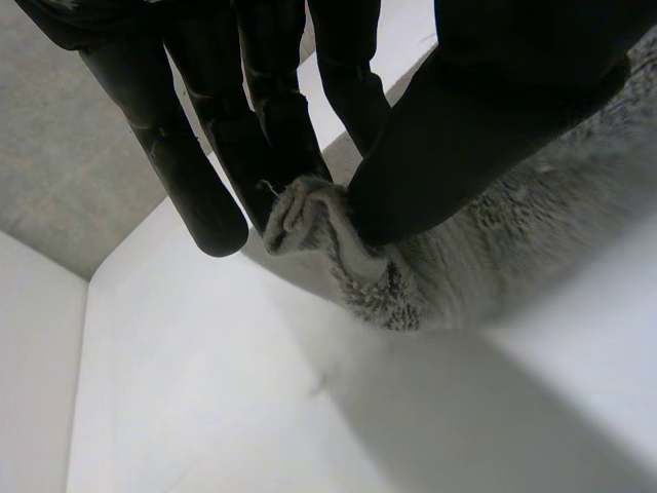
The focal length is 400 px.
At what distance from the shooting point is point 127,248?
672 mm

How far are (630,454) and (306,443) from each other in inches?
6.09

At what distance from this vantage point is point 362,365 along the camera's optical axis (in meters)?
0.241

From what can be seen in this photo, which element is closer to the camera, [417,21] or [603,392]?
[603,392]

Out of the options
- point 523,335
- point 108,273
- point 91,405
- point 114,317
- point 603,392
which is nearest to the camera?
point 603,392

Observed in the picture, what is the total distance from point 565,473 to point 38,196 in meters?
0.756

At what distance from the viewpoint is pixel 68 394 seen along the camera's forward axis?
1.501ft

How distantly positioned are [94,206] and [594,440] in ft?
2.423

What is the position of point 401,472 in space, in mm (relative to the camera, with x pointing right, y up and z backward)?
(34, -106, -190)

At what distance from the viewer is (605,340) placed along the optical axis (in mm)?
172

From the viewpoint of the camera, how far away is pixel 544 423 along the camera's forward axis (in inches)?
6.63

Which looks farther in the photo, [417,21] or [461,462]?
[417,21]

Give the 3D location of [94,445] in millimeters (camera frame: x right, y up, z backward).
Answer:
(-219, -183, -374)

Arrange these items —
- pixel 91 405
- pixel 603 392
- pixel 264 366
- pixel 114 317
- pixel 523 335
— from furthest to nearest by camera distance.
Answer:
pixel 114 317 > pixel 91 405 > pixel 264 366 > pixel 523 335 > pixel 603 392

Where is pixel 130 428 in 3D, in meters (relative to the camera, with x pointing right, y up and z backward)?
(-0.174, -0.157, -0.351)

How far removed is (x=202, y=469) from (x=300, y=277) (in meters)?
0.152

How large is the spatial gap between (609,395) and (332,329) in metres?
0.159

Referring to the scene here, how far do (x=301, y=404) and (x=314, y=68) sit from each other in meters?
0.583

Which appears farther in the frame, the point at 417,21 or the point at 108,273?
the point at 108,273

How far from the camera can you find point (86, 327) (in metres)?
0.576

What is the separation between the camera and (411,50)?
0.495 m

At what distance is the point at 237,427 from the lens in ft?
0.892

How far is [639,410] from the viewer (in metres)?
0.153
